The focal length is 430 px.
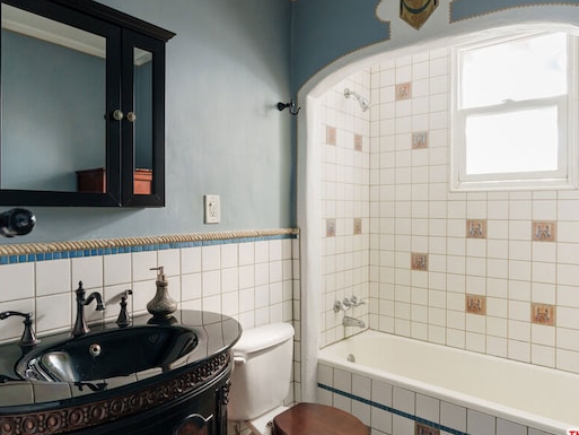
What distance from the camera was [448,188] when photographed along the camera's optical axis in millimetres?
2963

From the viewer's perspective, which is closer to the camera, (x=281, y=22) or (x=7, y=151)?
(x=7, y=151)

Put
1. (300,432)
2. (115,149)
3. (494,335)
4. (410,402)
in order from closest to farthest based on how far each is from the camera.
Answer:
(115,149) → (300,432) → (410,402) → (494,335)

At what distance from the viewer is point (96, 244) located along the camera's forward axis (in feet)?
4.97

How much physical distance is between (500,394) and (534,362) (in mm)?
284

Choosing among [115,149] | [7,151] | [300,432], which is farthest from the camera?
[300,432]

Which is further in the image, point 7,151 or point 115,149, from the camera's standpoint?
point 115,149

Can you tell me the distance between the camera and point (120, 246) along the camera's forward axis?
1592 millimetres

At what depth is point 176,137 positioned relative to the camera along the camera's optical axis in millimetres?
1813

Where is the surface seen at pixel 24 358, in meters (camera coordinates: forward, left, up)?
(1.17, 0.74, -0.40)

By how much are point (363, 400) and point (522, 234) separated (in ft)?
4.59

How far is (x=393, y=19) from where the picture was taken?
2.08 m

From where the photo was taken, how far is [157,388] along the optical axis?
109 centimetres

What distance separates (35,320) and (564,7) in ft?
7.33

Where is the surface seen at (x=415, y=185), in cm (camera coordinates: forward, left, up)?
(310, -90, 23)

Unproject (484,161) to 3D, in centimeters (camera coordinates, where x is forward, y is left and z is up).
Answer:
(289, -128, 38)

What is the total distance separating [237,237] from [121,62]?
957 mm

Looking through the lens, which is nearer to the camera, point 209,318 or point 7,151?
point 7,151

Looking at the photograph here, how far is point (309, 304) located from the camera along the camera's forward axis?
244 centimetres

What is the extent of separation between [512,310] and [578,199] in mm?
761

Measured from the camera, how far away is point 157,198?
1638 mm

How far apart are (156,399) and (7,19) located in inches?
47.0

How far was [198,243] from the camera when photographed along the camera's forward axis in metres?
1.90
